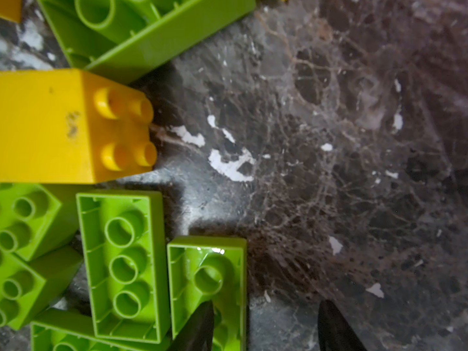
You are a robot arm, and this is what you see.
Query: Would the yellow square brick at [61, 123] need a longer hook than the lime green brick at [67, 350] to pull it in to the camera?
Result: no
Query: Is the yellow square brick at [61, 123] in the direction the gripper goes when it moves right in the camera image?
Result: no
